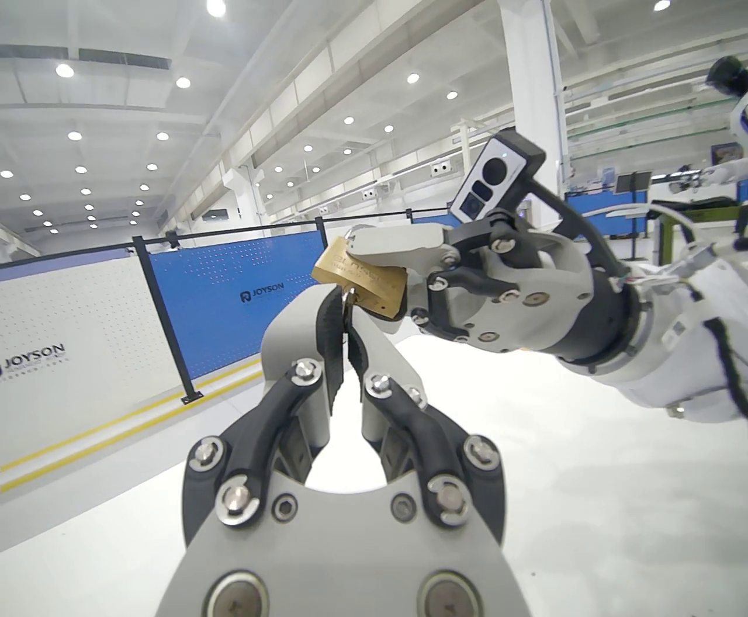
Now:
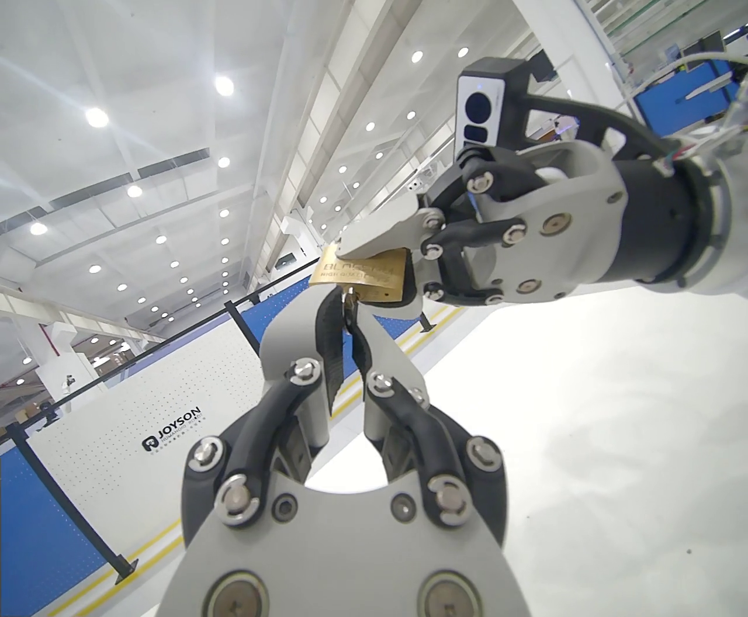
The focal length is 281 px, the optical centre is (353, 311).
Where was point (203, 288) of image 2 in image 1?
[106, 209]
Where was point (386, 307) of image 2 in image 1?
[378, 317]
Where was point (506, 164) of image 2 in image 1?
[526, 239]
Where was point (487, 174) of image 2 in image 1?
[512, 241]
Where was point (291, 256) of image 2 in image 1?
[223, 212]
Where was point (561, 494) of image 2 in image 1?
hidden
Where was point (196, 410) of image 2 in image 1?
[59, 347]
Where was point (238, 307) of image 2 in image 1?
[148, 247]
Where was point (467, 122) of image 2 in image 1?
[479, 179]
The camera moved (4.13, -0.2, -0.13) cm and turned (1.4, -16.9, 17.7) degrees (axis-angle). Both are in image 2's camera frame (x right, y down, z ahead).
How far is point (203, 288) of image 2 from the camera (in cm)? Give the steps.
In image 1: (106, 209)
Lens distortion: too large to triangulate
Estimated depth ≈ 798.0 cm
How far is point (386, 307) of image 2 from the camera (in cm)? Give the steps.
In image 1: (378, 317)
Lens distortion: small
With the camera's turn undone = (378, 317) rotated by (-1.4, 16.9, -17.7) degrees = (467, 303)
Disparity in x = 467 - 386 = 81 px
Pixels from centre = 467 - 353 = 114 px
Depth = (focal length · move right - pixels from centre · move ahead) / disparity = (281 · 4.13 - 114 · (-0.13)) / 81 = (1160.53 - (-14.82)) / 81 = 1175.35 / 81 = 14.5 cm
